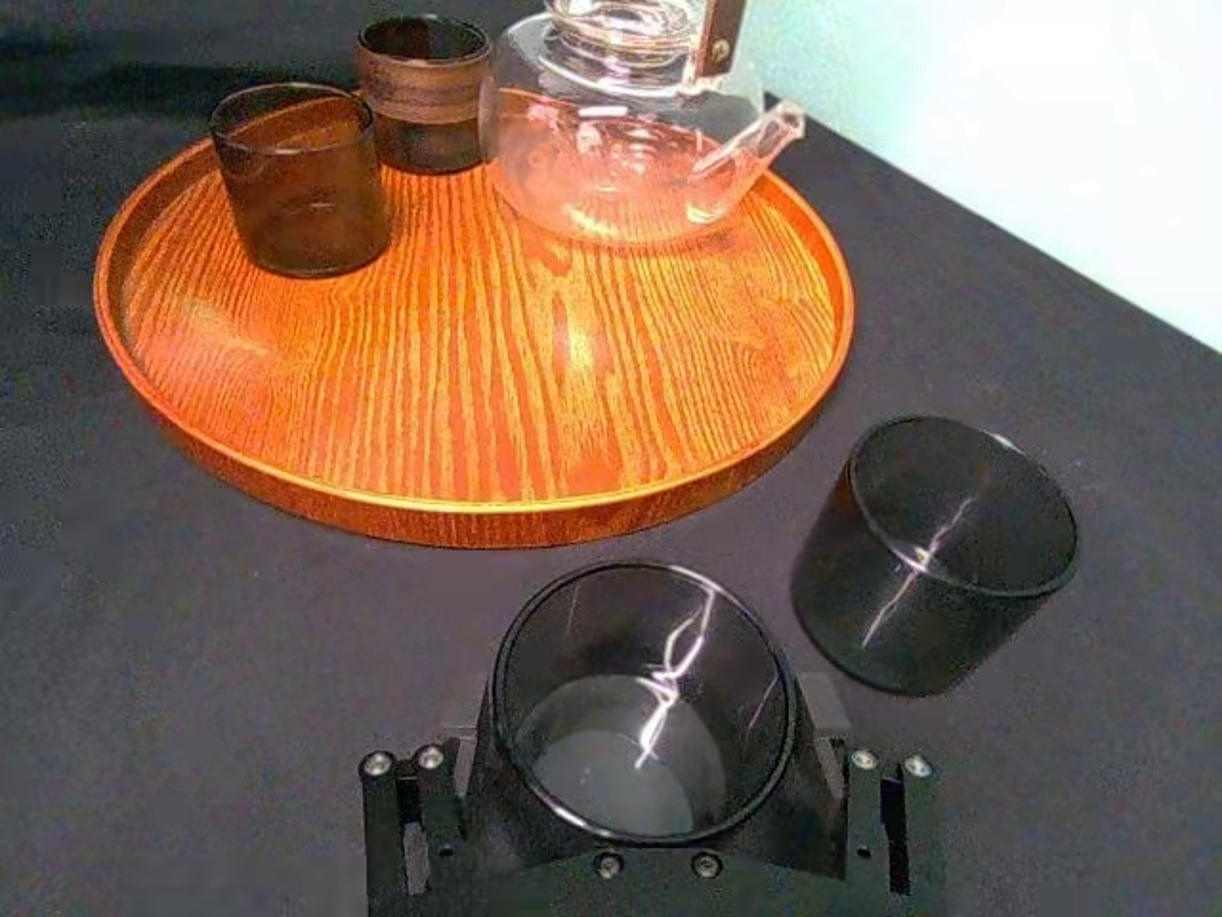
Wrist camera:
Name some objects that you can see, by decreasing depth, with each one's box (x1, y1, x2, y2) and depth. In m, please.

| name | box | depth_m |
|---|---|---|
| clear glass teapot | [479, 0, 804, 245] | 0.329 |
| round wooden tray | [95, 141, 853, 546] | 0.299 |

